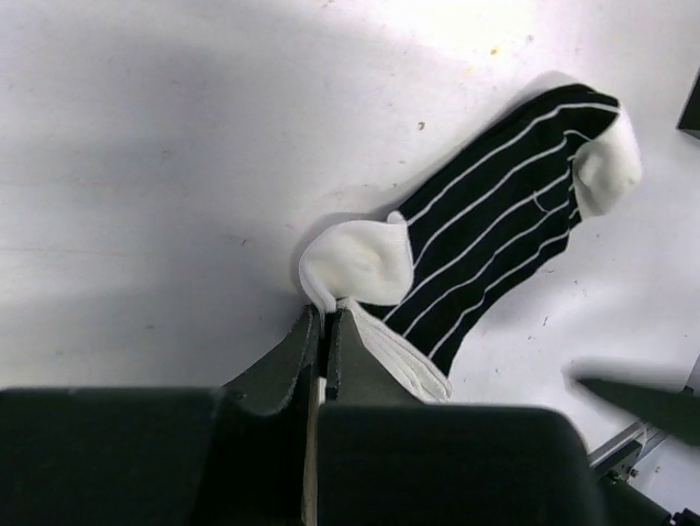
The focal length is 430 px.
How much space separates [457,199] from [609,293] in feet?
0.69

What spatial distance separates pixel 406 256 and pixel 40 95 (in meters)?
0.11

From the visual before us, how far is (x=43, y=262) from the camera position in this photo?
101mm

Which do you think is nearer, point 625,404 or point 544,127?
point 625,404

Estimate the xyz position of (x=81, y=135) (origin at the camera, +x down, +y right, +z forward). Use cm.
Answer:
(-2.9, -6.1, 9.7)

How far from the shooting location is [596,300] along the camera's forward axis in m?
0.30

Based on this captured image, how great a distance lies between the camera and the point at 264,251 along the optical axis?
135 mm

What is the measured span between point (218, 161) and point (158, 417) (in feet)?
0.31

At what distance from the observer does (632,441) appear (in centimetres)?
50.6

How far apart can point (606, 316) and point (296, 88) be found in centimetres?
30.6

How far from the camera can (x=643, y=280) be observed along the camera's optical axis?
346 millimetres

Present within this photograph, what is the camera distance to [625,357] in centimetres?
39.2

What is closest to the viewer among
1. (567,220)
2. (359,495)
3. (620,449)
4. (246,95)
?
(359,495)

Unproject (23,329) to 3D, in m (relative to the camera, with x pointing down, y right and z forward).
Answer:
(0.016, -0.080, 0.104)

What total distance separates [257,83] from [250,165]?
2.2 centimetres

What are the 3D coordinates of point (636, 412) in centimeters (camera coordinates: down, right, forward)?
(4.7, 9.1, 13.6)

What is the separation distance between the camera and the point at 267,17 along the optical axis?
0.11 metres

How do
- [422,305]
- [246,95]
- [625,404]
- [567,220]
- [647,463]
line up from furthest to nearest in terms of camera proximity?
[647,463] > [567,220] > [422,305] > [625,404] > [246,95]

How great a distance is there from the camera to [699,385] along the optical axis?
61.1 centimetres

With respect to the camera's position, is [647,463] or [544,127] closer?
[544,127]

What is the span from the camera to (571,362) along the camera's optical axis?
31.9cm

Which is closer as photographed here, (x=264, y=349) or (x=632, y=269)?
(x=264, y=349)

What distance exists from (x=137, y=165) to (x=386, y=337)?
0.329 ft
